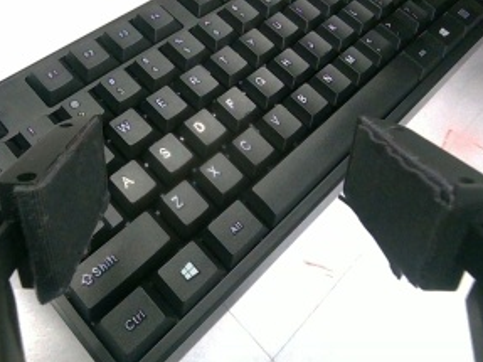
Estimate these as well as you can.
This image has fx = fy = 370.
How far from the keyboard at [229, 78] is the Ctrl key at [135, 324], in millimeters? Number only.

108

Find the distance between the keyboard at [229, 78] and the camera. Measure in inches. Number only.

6.4

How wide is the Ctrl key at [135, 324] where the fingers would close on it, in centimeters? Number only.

2.0

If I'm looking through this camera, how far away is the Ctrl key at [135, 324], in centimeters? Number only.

11.9

